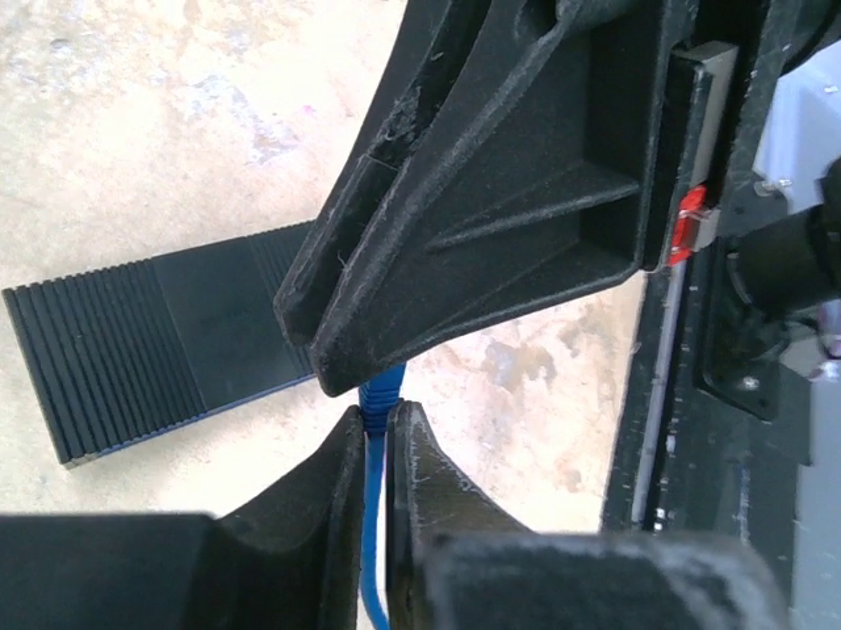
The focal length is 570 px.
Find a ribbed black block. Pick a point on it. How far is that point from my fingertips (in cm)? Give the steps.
Where the fingertips would meet: at (386, 412), depth ≈ 14.8 cm
Ribbed black block: at (155, 347), depth ≈ 21.1 cm
Ahead = object depth - fingertip depth = 21.1 - 14.8 = 6.3 cm
Right of the fingertips ≈ -9.0 cm
Down from the fingertips ≈ -1.4 cm
Total distance = sqrt(ahead^2 + right^2 + down^2) = sqrt(6.3^2 + (-9.0)^2 + (-1.4)^2) = 11.1 cm
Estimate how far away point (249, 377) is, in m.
0.224
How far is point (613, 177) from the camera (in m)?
0.119
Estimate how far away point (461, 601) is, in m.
0.030
